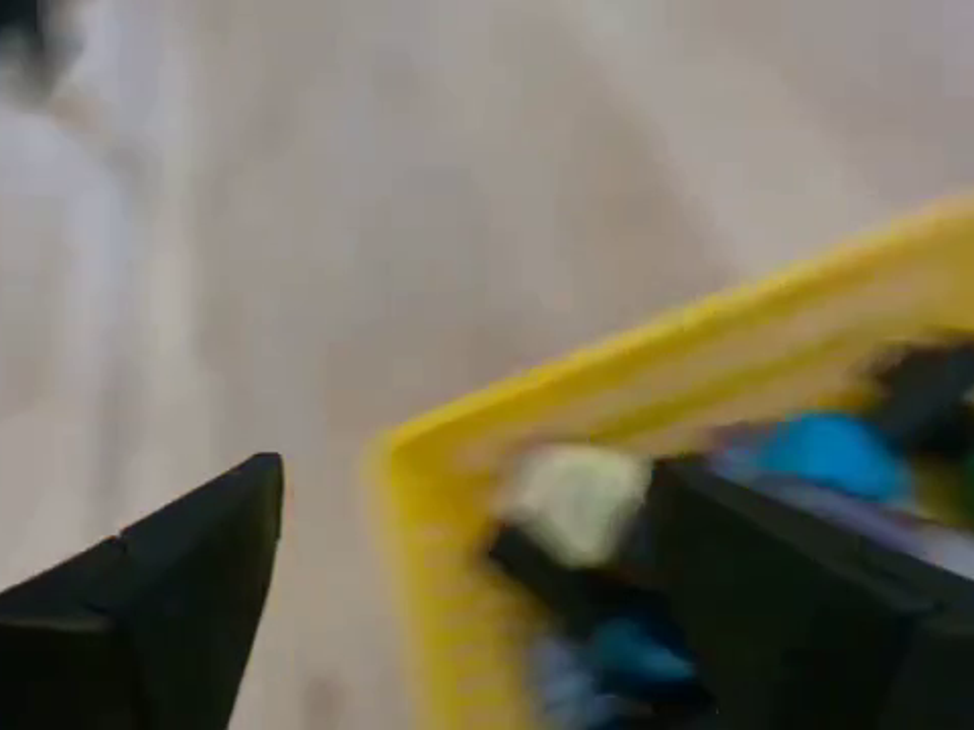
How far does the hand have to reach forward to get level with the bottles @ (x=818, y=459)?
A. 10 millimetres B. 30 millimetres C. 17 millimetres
B
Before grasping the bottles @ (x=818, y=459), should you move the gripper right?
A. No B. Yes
B
